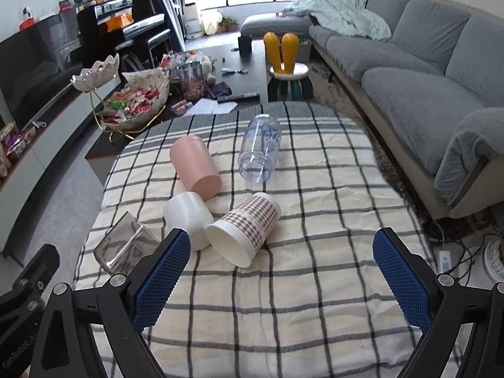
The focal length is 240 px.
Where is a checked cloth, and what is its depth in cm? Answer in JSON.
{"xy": [308, 322], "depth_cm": 23.4}
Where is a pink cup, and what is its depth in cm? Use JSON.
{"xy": [192, 159], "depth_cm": 36.7}
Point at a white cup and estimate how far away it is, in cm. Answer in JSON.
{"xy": [185, 211], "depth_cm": 29.1}
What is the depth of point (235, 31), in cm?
383.0
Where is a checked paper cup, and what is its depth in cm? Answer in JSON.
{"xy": [243, 230], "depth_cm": 26.6}
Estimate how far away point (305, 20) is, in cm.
208.2
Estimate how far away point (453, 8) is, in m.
0.990
